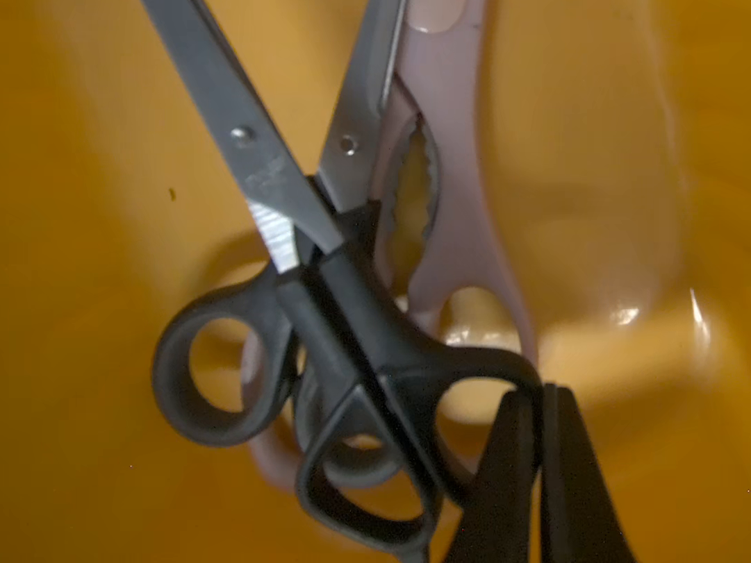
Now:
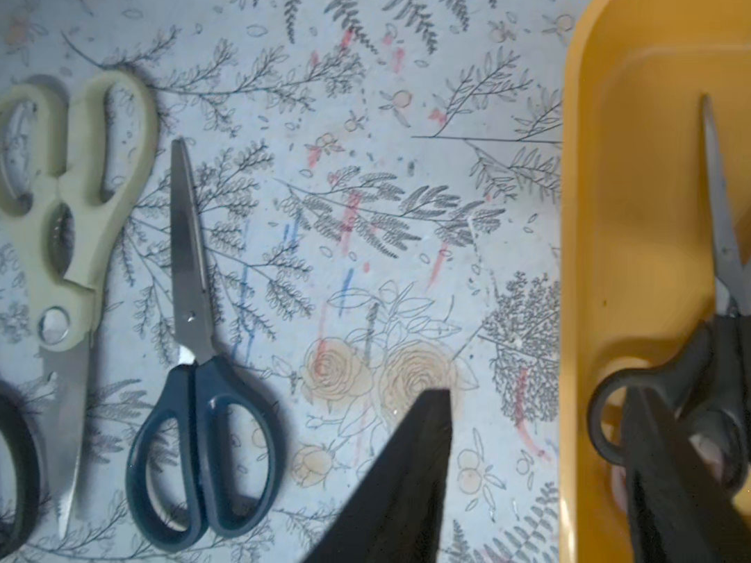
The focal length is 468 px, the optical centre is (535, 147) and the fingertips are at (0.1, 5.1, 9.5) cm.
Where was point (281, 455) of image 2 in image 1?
out of view
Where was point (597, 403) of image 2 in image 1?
[161, 362]
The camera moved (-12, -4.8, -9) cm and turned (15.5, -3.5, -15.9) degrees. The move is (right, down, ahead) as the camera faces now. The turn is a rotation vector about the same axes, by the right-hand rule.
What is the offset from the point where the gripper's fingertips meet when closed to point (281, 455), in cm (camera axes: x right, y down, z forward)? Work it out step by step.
In image 1: out of view, so can't triangulate
Depth by eye: about 20.9 cm
Right of the camera: about -11.4 cm
Down from the camera: about 12.8 cm
From the fingertips = (right, down, depth) - fingertips = (-11.4, 12.8, 20.9) - (0.1, 5.1, 9.5) = (-11.5, 7.7, 11.4) cm
Would closing now pinch that exact spot? no
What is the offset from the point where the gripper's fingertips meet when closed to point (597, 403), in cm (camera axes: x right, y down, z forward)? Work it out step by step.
In image 1: (161, 362)
Lens distortion: small
Without the rotation = (161, 362) rotated by (-15.5, 3.5, 15.9) degrees = (92, 395)
Parallax in x = 92 - 597 = -505 px
Pixels from centre = 92 - 535 = -443 px
Depth = (focal length * move right - pixels from centre * move ahead) / parallax = (468 * (-12) - (-443) * (-9)) / (-505) = (-5616 - 3987) / (-505) = -9603 / (-505) = 19.0 cm
Right of the camera: about 2.5 cm
Down from the camera: about 9.7 cm
From the fingertips = (right, down, depth) - fingertips = (2.5, 9.7, 19.0) - (0.1, 5.1, 9.5) = (2.4, 4.6, 9.5) cm
Would closing now pinch that exact spot? no
